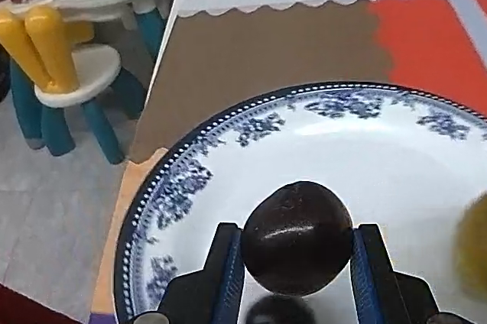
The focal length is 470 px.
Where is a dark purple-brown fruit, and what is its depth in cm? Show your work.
Pixel: (295, 245)
Edges: (256, 281), (339, 199)
Apparent size = √((339 − 256)² + (281 − 199)²) = 117 px
Physical size ≈ 2.9 cm
Depth = focal length × physical size ÷ apparent size = 470 × 2.9 ÷ 117 = 11.6 cm
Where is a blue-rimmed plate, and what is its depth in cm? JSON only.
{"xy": [406, 159], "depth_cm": 24.7}
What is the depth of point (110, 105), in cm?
140.1
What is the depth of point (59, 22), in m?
0.982
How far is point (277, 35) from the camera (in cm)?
35.3
